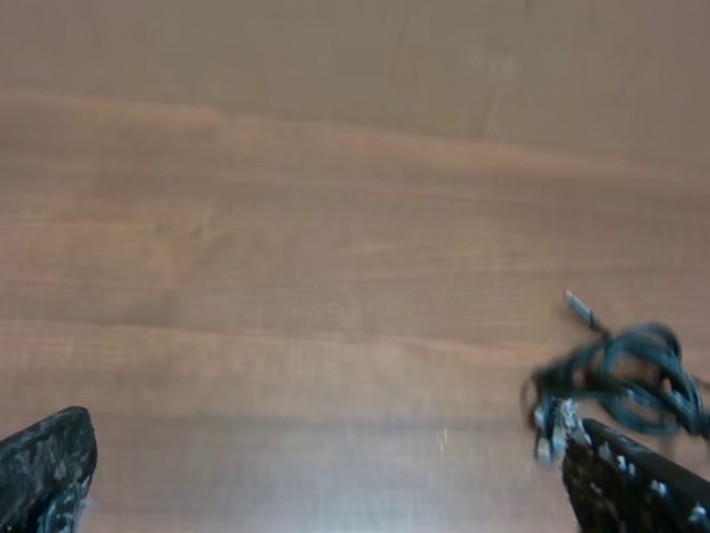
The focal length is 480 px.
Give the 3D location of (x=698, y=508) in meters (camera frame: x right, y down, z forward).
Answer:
(0.045, 0.031, 0.063)

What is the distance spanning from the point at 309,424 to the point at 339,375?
4.7 cm

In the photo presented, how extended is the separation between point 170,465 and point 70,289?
173mm

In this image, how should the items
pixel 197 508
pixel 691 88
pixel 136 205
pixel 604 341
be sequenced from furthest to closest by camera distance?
pixel 691 88 > pixel 136 205 > pixel 604 341 > pixel 197 508

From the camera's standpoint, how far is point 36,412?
296 mm

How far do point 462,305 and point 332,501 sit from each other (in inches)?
8.37

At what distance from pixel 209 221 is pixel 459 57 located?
391 millimetres

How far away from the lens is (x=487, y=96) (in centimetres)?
66.2

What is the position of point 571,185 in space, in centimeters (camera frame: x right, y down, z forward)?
(28.6, -10.7, 64.5)

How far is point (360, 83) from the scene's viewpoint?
631 mm

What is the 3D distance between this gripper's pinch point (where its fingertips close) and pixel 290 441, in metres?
0.24

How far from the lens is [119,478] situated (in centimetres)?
27.8

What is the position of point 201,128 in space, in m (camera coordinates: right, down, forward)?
(-0.189, -0.170, 0.583)

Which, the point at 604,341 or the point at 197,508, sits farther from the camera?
the point at 604,341

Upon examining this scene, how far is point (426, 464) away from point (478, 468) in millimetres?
36

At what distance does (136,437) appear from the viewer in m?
0.30

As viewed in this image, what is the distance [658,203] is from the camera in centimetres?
65.4

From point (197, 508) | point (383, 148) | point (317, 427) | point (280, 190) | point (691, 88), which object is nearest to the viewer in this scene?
point (197, 508)

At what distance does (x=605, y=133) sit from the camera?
72.0 cm

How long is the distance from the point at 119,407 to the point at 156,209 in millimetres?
213

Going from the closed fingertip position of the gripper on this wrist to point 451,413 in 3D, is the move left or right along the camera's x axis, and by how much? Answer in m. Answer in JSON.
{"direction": "right", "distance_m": 0.075}

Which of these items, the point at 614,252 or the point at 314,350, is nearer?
the point at 314,350

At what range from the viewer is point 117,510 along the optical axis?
0.873 feet

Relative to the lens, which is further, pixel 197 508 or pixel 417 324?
pixel 417 324

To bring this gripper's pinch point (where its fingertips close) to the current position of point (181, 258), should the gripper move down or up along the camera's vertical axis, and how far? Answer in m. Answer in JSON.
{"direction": "up", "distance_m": 0.041}

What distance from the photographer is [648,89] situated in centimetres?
67.8

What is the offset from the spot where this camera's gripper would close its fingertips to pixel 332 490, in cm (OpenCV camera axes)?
(-1.0, 10.5, 20.2)
